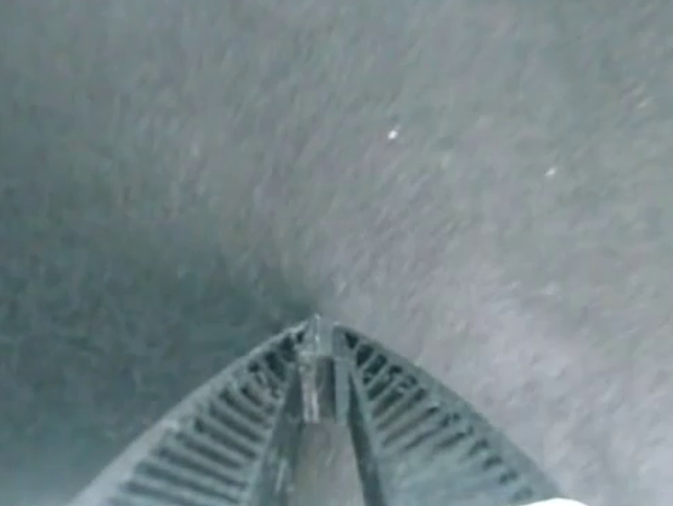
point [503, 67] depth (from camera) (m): 0.13
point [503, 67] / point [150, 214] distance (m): 0.08
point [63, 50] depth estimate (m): 0.13
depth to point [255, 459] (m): 0.09
